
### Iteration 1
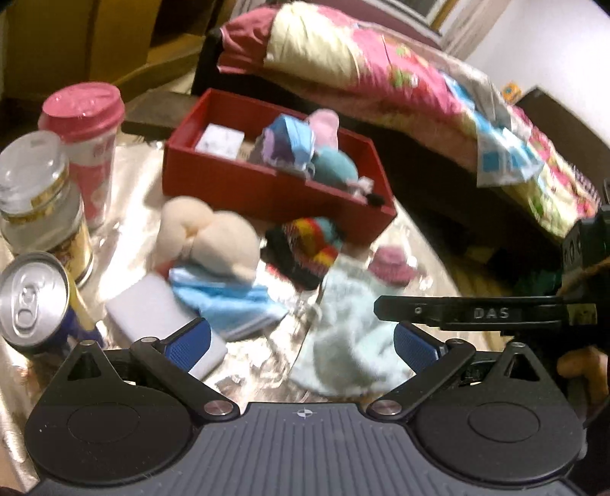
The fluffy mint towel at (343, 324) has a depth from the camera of 0.25 metres.

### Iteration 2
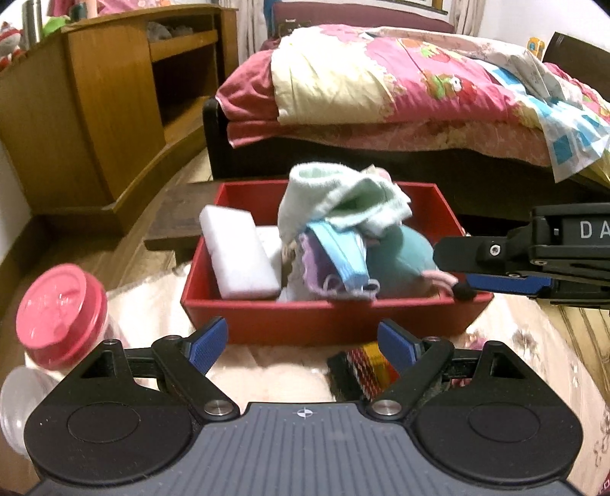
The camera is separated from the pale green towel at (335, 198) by 0.25 metres.
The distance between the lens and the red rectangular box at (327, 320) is 0.24 metres.

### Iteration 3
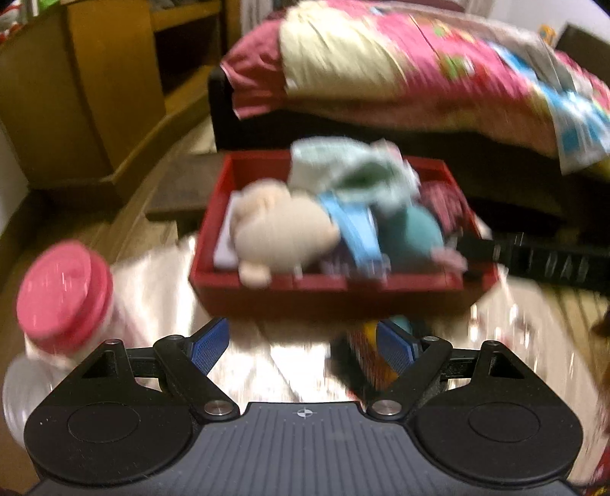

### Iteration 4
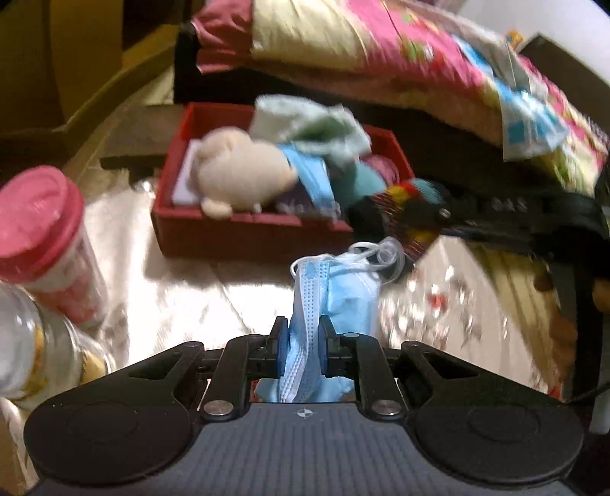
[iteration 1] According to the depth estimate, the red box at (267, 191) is 0.31 metres from the camera.
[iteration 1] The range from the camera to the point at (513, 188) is 0.66 metres.
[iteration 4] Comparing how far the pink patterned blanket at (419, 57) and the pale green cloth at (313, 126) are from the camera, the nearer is the pale green cloth.
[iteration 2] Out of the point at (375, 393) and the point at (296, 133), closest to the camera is the point at (375, 393).
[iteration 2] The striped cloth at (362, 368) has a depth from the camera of 0.22 metres.
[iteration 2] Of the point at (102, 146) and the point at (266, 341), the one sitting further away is the point at (102, 146).
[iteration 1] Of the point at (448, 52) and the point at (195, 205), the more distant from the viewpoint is the point at (448, 52).
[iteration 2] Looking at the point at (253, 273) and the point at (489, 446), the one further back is the point at (253, 273).
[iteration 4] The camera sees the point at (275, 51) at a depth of 0.36 metres.
